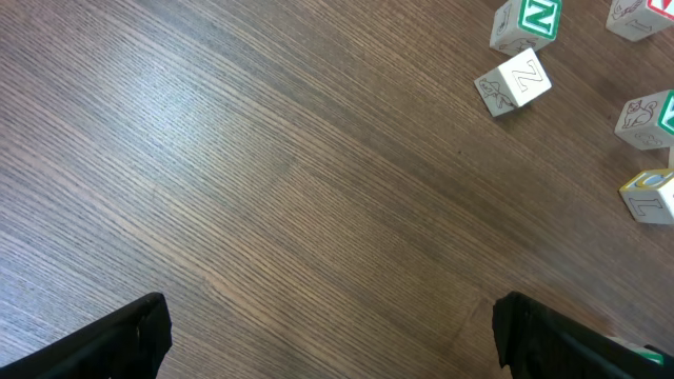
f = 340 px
<question>How far to the side of the end effector does the plain pale wooden cube seen at 516,82 lie (cm)? Use signs: + is right.</question>
<answer>11.8</answer>
<question>How much further along its pointing direction must the tool tip go to reach the level of the plain pale wooden cube seen at 516,82 (cm)?</question>
<answer>16.2</answer>
<question>Would the jaws have to travel up or down in the wrist-cam image to be aimed directly at the plain pale wooden cube seen at 516,82?</question>
<answer>up</answer>
